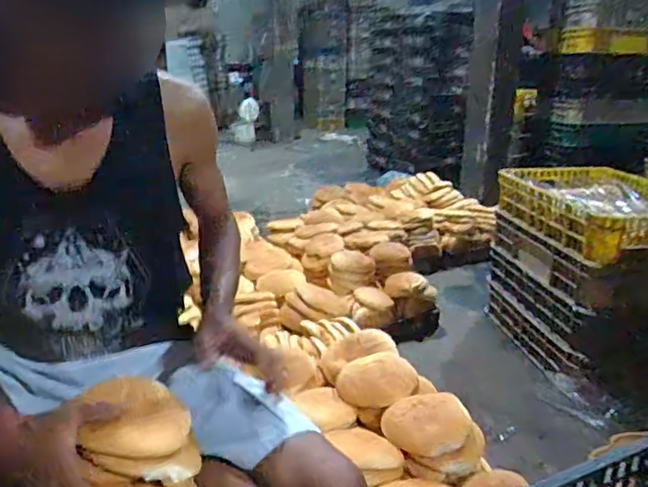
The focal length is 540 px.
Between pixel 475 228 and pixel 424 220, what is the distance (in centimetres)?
23.1

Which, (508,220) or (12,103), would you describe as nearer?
(12,103)

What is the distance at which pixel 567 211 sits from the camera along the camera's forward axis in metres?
1.507

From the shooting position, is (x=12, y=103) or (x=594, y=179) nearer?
(x=12, y=103)

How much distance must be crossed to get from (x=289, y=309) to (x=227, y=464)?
0.908m

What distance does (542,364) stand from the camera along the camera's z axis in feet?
5.186

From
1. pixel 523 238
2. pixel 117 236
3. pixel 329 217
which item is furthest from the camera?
pixel 329 217

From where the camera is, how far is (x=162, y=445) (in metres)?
0.616

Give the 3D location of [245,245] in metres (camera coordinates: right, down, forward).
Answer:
(-0.312, 0.010, 2.143)

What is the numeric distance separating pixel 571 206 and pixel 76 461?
137.1 cm

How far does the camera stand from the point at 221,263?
2.821 ft

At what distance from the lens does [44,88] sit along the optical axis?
2.143 ft

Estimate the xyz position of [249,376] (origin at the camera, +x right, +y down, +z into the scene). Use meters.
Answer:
(-0.108, 0.194, 0.787)

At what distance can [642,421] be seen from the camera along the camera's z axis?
131.4 cm

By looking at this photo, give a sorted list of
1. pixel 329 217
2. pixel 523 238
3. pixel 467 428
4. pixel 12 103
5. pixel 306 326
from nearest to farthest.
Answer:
pixel 12 103 → pixel 467 428 → pixel 306 326 → pixel 523 238 → pixel 329 217

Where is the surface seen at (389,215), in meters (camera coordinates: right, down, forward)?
(0.306, -0.131, 2.528)

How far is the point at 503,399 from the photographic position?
1.635 meters

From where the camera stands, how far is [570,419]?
4.820 feet

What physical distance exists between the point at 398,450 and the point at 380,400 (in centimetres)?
12.1

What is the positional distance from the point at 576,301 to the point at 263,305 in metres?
0.876

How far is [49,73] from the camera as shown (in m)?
0.650

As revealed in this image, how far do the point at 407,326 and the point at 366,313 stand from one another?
0.211 m
